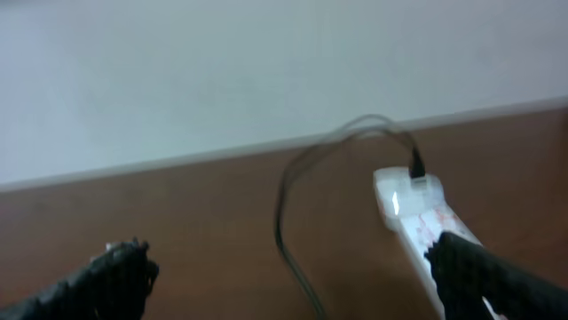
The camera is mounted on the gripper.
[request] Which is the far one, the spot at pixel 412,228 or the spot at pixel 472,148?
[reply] the spot at pixel 472,148
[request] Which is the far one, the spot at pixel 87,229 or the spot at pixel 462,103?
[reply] the spot at pixel 462,103
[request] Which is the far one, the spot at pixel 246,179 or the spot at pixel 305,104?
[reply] the spot at pixel 305,104
